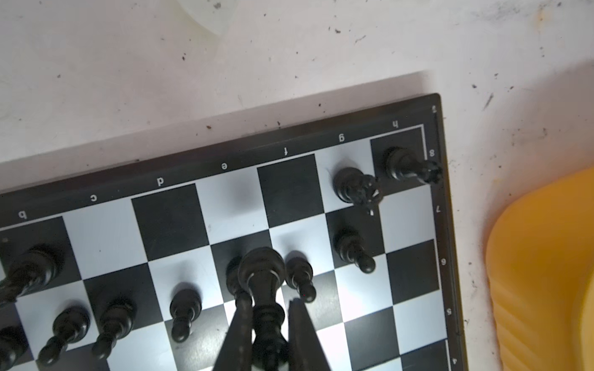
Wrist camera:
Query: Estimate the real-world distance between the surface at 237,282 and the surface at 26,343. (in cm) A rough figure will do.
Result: 11 centimetres
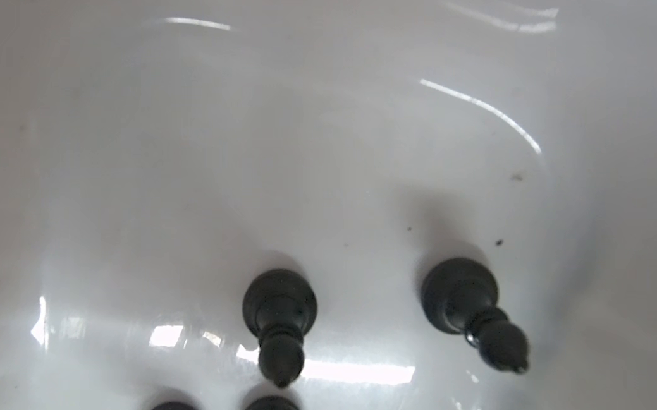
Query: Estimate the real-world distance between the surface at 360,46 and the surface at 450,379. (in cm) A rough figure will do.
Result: 9 centimetres
